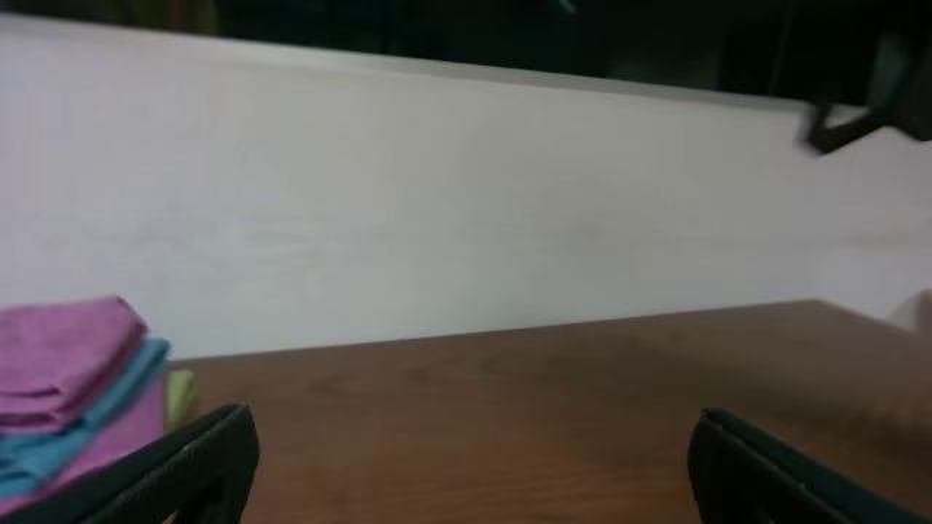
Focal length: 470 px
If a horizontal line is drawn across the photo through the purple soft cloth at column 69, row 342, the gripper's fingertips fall below it.
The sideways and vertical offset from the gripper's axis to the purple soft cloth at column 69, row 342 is 0.317 metres left and 0.148 metres down.
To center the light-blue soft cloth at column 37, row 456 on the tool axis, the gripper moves 0.300 metres left and 0.193 metres down.
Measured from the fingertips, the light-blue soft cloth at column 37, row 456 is 0.392 metres away.
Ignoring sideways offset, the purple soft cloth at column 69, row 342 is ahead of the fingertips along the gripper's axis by 0.234 metres.
